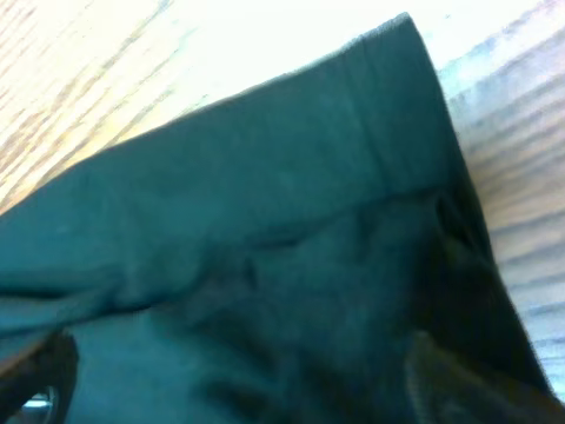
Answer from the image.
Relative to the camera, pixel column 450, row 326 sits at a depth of 4.8 inches.
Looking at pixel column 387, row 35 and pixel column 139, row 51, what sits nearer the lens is pixel column 387, row 35.
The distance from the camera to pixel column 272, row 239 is 5.3 inches.
